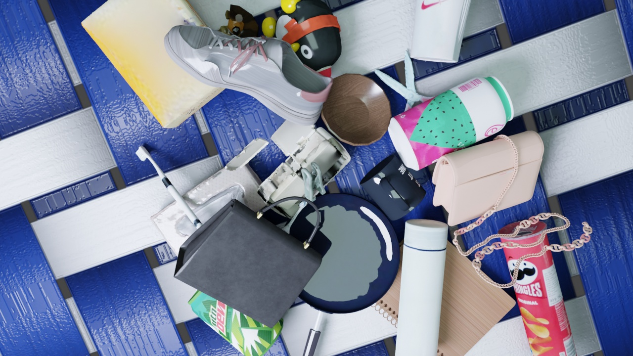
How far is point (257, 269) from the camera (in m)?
0.635
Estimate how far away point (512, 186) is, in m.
0.583
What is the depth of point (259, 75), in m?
0.567
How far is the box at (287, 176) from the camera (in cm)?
67.8
